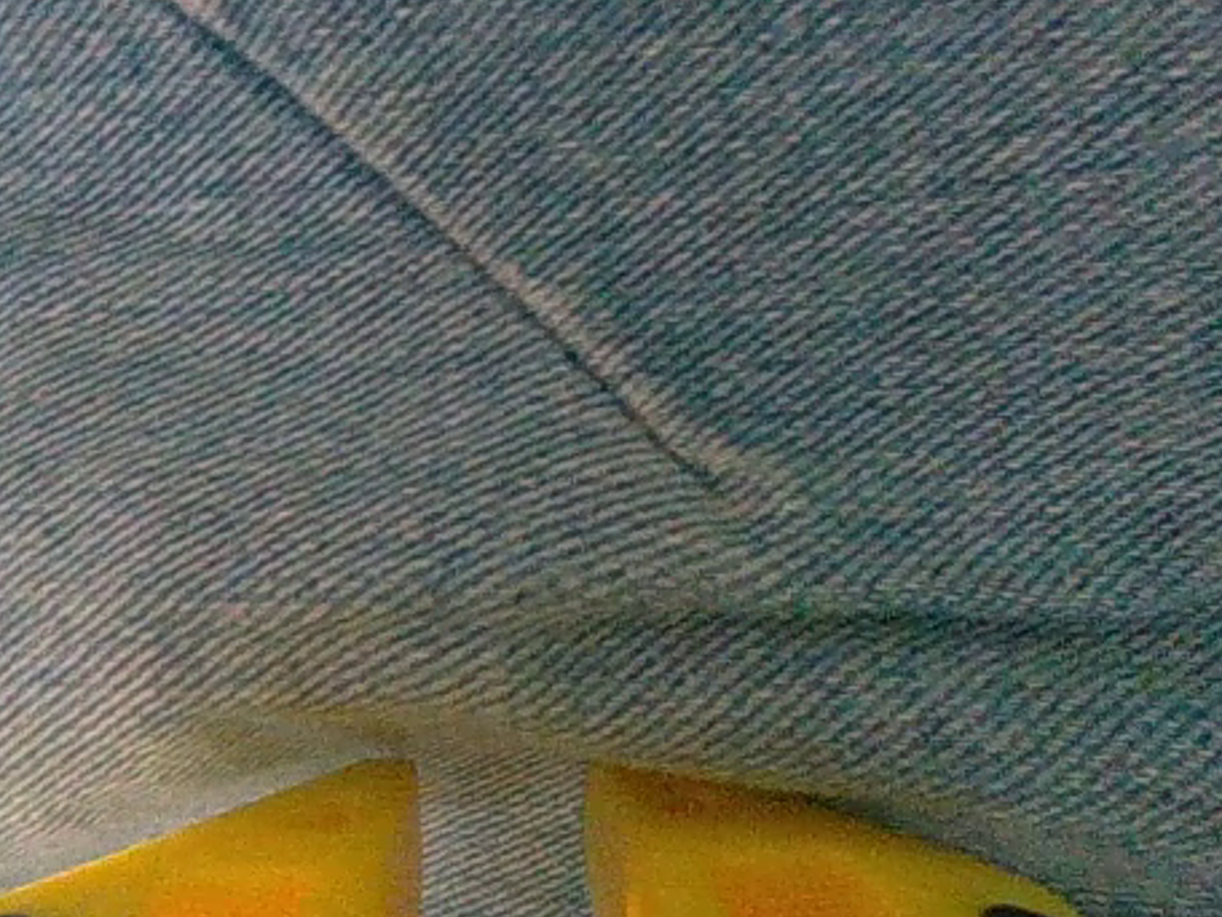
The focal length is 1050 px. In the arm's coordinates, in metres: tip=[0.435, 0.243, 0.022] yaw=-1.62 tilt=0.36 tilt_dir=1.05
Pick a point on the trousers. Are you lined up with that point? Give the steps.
Trousers: at (499, 837)
Spot straight below the gripper: (517, 783)
Error right in the image: about -0.002 m
Error up in the image: about -0.006 m
Image right, in the arm's axes = (cos(yaw), sin(yaw)) = (cos(-1.62), sin(-1.62)) = (-0.049, -0.999)
Image up, in the arm's axes = (-sin(yaw), cos(yaw)) = (0.999, -0.049)
Move = error right * image right + error up * image up = -0.002 * (-0.049, -0.999) + (-0.006) * (0.999, -0.049) = (-0.006, 0.002) m
New position = tip + move = (0.435, 0.243) + (-0.006, 0.002) = (0.429, 0.245) m
Distance to move = sqrt((-0.006)^2 + 0.002^2) = 0.006 m
Lined up (within 0.02 m)? 0.006 < 0.02, so yes
